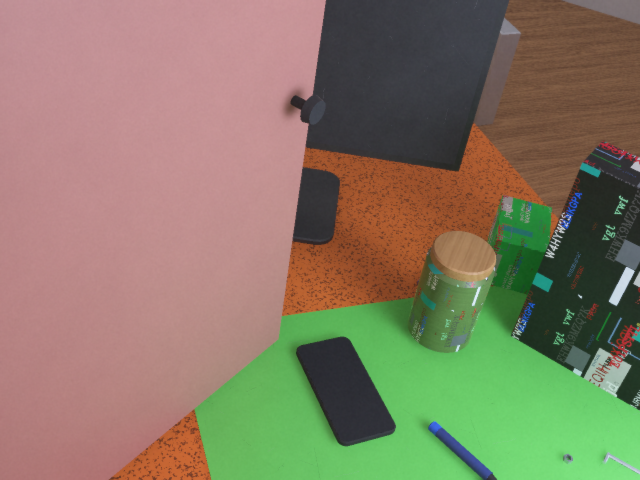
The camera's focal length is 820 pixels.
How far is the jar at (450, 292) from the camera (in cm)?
103.5
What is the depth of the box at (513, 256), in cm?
117.0
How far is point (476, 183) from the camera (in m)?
1.324
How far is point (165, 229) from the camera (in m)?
0.701
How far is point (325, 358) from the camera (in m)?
0.995
